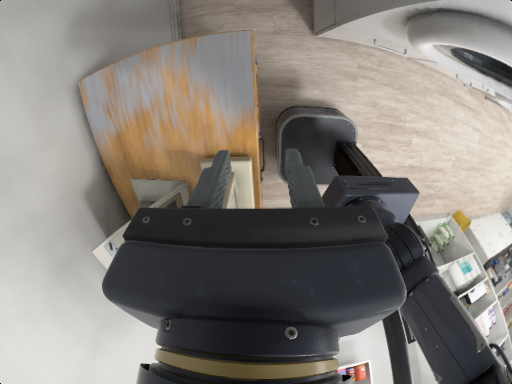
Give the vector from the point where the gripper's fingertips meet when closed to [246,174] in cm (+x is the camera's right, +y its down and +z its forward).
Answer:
(-2.3, -1.3, 28.1)

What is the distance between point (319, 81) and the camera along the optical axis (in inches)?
40.29

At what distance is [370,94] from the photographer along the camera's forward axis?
1030mm

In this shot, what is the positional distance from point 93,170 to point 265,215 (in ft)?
2.021

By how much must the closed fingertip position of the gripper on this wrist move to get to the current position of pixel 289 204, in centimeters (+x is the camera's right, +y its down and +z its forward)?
(29.0, 13.7, 149.4)

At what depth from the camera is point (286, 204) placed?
5.435 ft

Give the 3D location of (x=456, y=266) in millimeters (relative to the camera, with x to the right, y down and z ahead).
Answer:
(2109, 784, 1113)

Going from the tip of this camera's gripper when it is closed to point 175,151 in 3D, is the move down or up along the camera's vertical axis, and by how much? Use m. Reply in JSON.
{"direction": "up", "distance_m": 0.072}

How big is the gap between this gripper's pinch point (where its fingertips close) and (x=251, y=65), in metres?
0.268

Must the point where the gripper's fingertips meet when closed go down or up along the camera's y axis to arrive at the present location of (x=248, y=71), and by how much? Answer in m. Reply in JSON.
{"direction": "up", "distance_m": 0.208}

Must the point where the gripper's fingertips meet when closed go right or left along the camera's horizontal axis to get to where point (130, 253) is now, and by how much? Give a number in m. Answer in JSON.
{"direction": "left", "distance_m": 0.049}

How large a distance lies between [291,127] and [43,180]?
1057mm

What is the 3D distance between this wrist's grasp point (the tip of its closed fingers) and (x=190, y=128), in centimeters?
30.8

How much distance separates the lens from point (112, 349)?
1.183 feet

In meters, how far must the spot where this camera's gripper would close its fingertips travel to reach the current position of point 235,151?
0.290

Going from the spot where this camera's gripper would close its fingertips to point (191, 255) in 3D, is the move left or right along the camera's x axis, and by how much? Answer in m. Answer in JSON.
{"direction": "left", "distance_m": 0.023}

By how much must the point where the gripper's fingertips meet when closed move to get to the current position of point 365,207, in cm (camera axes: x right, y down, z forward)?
(4.7, 3.5, -8.6)

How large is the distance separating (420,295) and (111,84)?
730 millimetres

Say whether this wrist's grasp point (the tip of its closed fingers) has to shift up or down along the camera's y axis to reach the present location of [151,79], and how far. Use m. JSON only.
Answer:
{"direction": "up", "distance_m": 0.218}

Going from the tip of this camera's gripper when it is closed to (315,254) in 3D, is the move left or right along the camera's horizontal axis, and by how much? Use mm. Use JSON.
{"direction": "right", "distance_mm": 18}
